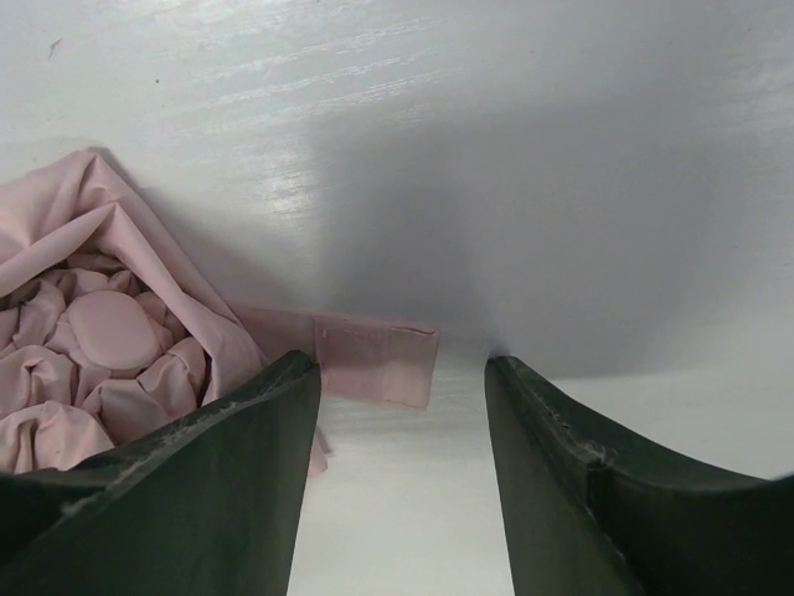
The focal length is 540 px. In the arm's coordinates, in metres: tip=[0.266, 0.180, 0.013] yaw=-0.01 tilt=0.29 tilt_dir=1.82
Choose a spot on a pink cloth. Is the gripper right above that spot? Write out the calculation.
Pink cloth: at (8, 396)
Where the gripper would land: (402, 361)
Gap right in the picture ~ -0.072 m
Gap up in the picture ~ 0.025 m (measured in the arm's xy plane; from this camera angle, the point appears below the landing spot)
Picture right, in the arm's axes = (cos(yaw), sin(yaw)) = (cos(-0.01), sin(-0.01)) = (1.000, -0.010)
Picture up, in the arm's axes = (-sin(yaw), cos(yaw)) = (0.010, 1.000)
Move = gap right * picture right + gap up * picture up = -0.072 * (1.000, -0.010) + 0.025 * (0.010, 1.000) = (-0.072, 0.026) m
Target = tip + move = (0.266, 0.180) + (-0.072, 0.026) = (0.194, 0.206) m
Length of the move = sqrt((-0.072)**2 + 0.026**2) = 0.077 m
Lined up (within 0.02 m)? 0.077 >= 0.02, so no
